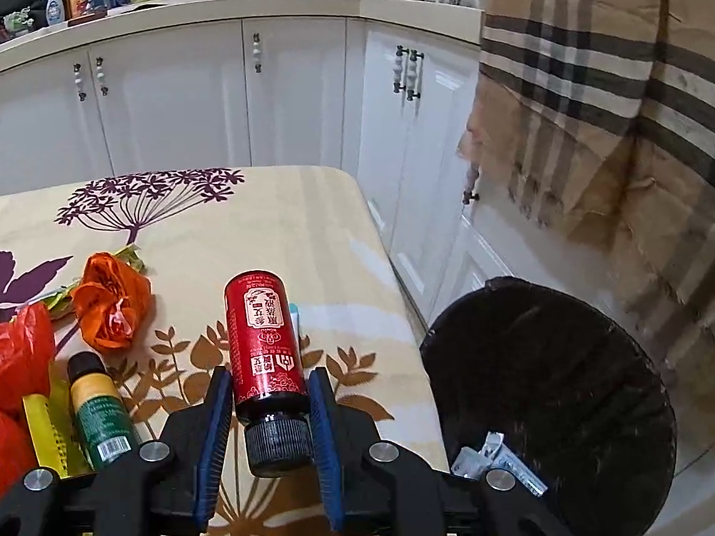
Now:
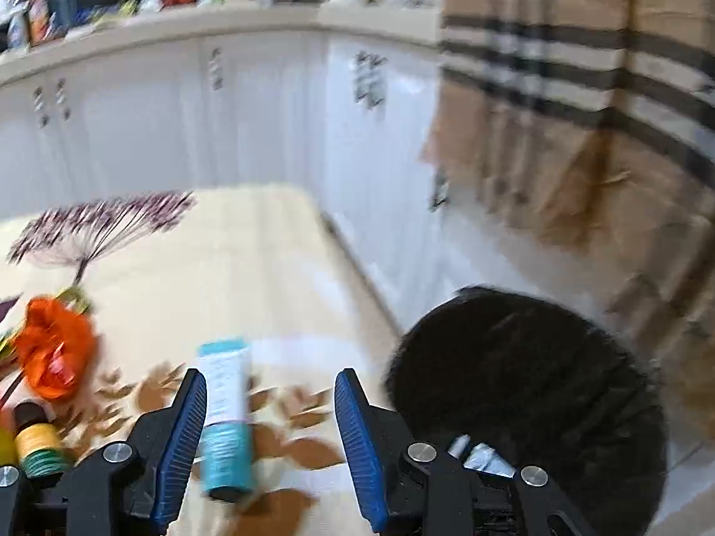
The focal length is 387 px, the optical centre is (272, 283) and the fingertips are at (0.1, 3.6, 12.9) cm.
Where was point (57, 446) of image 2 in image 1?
[114, 395]
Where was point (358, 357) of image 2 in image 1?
[404, 327]
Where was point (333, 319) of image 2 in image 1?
[380, 292]
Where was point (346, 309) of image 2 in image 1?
[391, 284]
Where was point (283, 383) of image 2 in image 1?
[332, 346]
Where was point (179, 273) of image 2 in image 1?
[232, 242]
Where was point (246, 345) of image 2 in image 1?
[297, 310]
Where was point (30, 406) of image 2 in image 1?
[87, 356]
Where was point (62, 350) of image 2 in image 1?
[123, 304]
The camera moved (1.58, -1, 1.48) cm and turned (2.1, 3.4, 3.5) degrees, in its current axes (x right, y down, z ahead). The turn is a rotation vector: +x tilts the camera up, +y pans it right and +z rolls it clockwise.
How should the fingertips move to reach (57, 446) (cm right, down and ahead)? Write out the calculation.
Match in image 1: (114, 395)
Lens distortion: too large to triangulate
Depth ≈ 13.7 cm
Right of the camera ≈ -9.2 cm
Down from the camera ≈ 7.0 cm
Offset = (right, down, depth) - fingertips = (-9.2, 7.0, 13.7) - (0.1, 3.6, 12.9) = (-9.3, 3.4, 0.8) cm
Would the fingertips close on that exact spot? no
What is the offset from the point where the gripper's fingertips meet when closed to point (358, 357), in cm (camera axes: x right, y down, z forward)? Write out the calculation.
Match in image 1: (404, 327)
Lens distortion: small
Without the rotation = (404, 327) rotated by (-2.1, -3.4, -3.5) degrees = (382, 333)
Disparity in x = 382 - 358 = 24 px
Pixels from centre = 382 - 272 = 110 px
Depth = (focal length * move right - pixels from centre * move ahead) / disparity = (387 * 1.58 - 110 * 1.48) / 24 = (611.46 - 162.8) / 24 = 448.66 / 24 = 18.7 cm
Right of the camera ≈ 4.3 cm
Down from the camera ≈ 3.7 cm
Offset = (right, down, depth) - fingertips = (4.3, 3.7, 18.7) - (0.1, 3.6, 12.9) = (4.2, 0.1, 5.8) cm
Would the fingertips close on that exact spot? no
